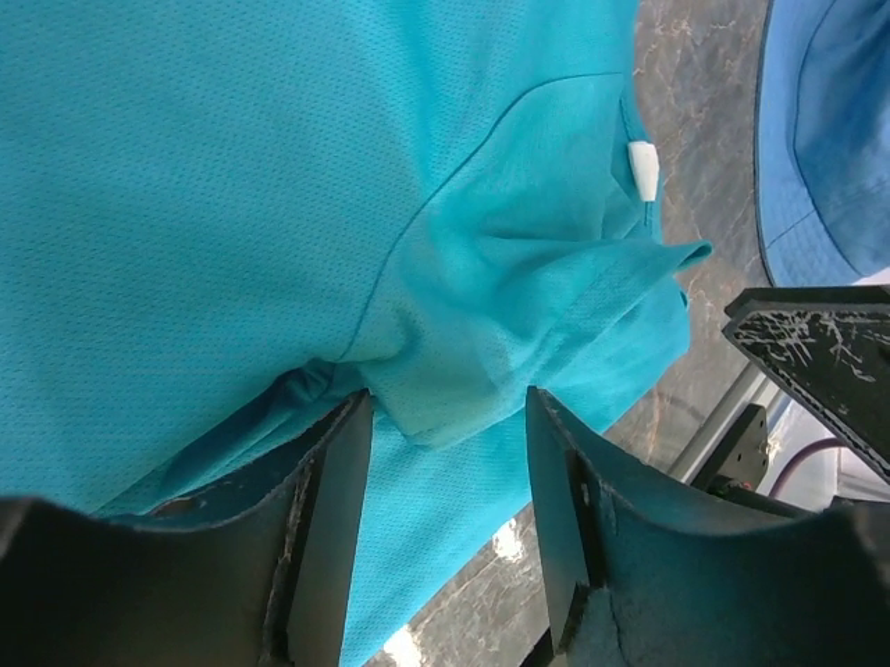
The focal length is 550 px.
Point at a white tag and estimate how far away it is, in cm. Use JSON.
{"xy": [644, 156], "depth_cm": 24.0}
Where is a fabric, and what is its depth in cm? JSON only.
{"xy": [823, 117], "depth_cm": 36.1}
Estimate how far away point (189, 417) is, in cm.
11.9
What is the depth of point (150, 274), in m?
0.117
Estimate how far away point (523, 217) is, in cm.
19.5
